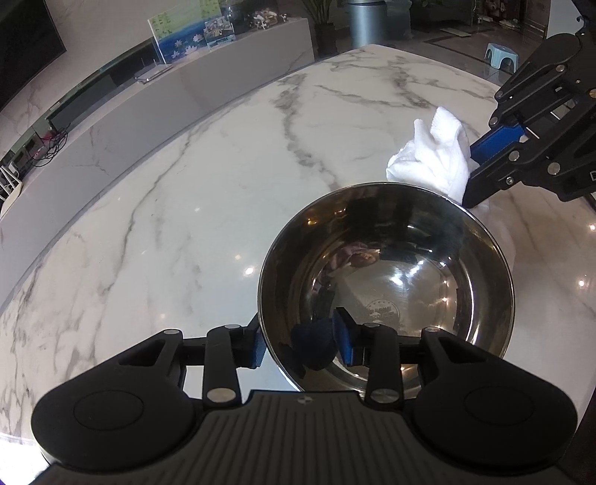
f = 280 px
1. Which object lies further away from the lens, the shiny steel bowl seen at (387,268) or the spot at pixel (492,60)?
spot at pixel (492,60)
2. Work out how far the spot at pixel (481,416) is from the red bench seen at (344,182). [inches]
Red bench not found
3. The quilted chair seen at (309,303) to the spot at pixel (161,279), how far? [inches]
No quilted chair visible
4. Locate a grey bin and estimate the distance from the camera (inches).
(366,22), 48.8 inches
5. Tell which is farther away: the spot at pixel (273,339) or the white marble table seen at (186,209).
white marble table seen at (186,209)
